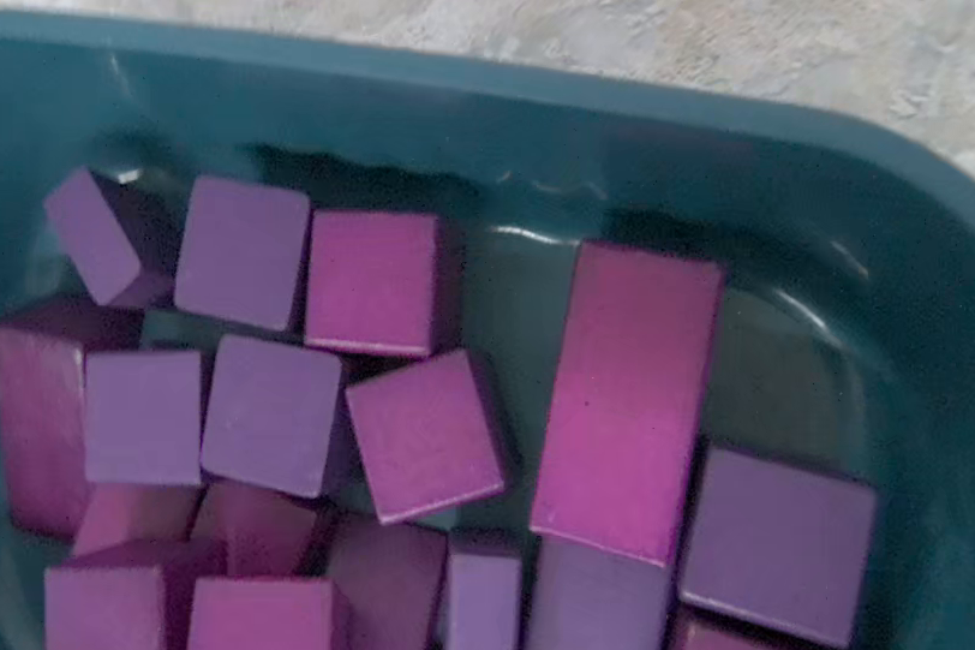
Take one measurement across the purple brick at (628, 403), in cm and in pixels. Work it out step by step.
Physical size ≈ 2.6 cm
Endpoints: (552, 389), (697, 416)
Size in the image = √((697 − 552)² + (416 − 389)²) = 147 px
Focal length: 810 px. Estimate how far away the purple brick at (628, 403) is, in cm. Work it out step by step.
Distance = focal length × physical size ÷ size in the image = 810 × 2.6 ÷ 147 = 14.3 cm
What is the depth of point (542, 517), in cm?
14.7
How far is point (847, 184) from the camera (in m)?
0.12
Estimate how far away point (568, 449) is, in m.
0.15
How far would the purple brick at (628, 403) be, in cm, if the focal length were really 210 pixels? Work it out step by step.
Distance = focal length × physical size ÷ size in the image = 210 × 2.6 ÷ 147 = 3.7 cm
